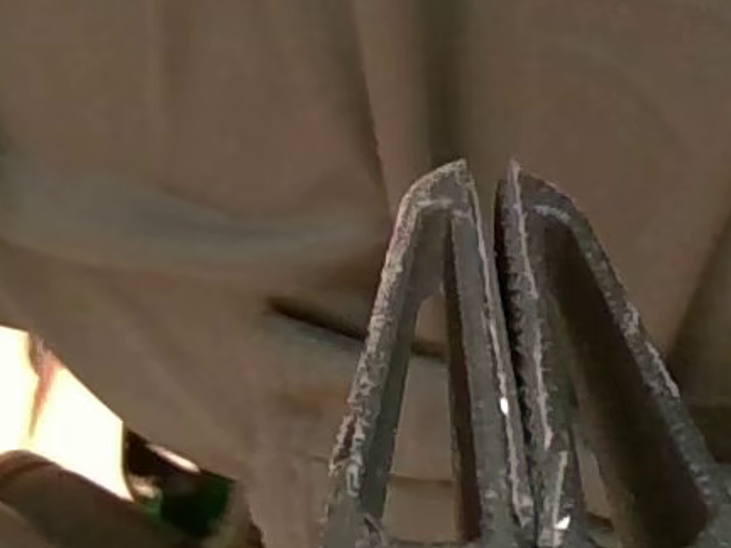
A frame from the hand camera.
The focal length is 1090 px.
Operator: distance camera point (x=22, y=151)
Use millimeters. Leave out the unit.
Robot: 289
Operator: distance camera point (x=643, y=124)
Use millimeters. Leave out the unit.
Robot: 191
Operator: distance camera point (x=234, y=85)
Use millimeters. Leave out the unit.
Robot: 239
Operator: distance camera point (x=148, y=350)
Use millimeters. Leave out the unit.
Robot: 298
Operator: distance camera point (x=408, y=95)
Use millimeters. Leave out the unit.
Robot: 204
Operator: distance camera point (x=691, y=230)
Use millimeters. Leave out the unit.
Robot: 191
